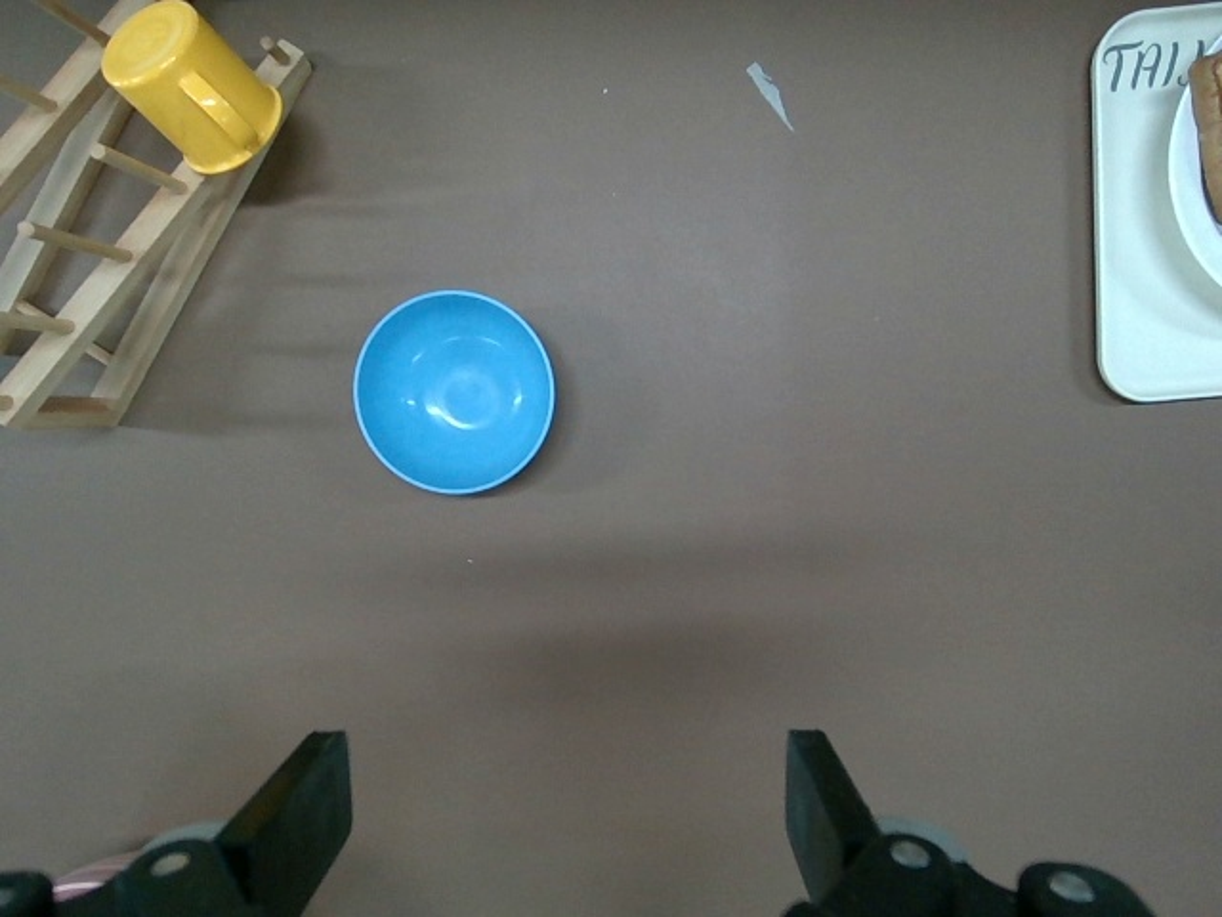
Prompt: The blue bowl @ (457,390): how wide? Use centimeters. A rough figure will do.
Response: ~14 cm

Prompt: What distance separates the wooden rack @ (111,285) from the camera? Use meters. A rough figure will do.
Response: ~0.49 m

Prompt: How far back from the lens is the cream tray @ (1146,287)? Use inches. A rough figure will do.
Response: ~21 in

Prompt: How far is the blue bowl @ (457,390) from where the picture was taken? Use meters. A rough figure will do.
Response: ~0.54 m

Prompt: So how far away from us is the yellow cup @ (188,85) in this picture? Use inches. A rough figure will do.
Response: ~17 in

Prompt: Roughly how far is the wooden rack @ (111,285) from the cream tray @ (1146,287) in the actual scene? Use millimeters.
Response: ~714 mm

